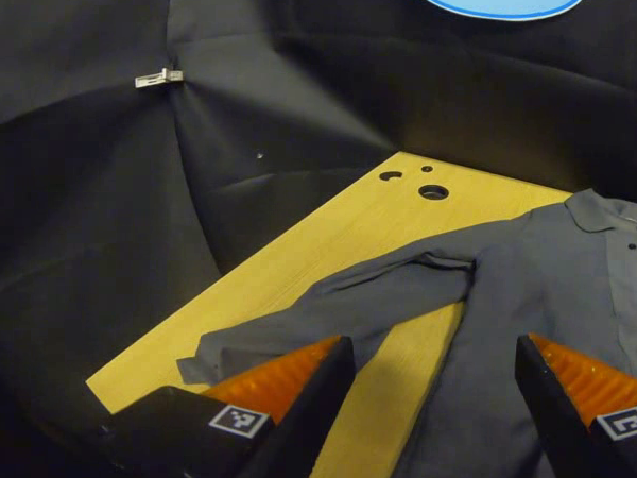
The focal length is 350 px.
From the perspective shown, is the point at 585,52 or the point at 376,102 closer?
the point at 585,52

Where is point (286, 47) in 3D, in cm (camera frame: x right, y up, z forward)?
(-10.2, 44.2, 61.7)

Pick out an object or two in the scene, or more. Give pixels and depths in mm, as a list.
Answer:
- wooden table (417, 354): 315 mm
- garment (597, 301): 286 mm

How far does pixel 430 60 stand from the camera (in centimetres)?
47.0

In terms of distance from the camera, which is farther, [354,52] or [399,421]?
[354,52]

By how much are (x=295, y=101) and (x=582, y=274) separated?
2.110 feet

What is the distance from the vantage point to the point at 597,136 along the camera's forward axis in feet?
1.26

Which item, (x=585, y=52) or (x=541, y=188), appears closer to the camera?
(x=585, y=52)

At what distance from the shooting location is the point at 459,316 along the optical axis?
345mm

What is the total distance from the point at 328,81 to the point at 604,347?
2.256 feet

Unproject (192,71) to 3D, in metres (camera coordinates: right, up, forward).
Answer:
(-0.299, 0.367, 0.610)

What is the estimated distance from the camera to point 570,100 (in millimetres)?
368

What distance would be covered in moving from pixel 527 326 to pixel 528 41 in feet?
1.46

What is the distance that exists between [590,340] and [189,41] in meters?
0.86

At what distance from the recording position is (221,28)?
1.892 ft

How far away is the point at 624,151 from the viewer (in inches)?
14.41

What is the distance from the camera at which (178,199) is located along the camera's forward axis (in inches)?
27.97

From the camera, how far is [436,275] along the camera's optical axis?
15.48 inches
